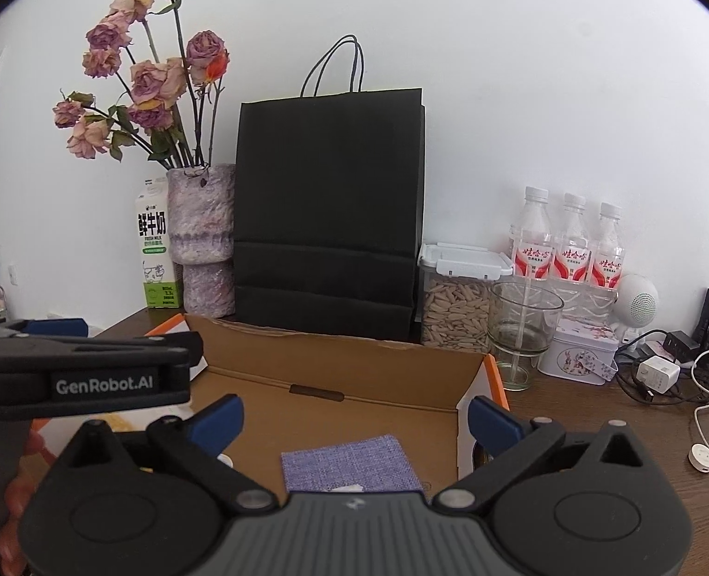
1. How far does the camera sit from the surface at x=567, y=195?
0.412 m
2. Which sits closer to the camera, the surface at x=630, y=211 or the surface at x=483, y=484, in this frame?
The surface at x=483, y=484
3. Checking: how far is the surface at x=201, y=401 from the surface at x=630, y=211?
0.649 m
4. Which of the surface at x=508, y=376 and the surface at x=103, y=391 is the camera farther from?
The surface at x=508, y=376
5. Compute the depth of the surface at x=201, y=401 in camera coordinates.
0.323 m
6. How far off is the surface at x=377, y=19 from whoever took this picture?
0.421 m
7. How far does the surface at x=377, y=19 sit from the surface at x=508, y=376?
0.547 m
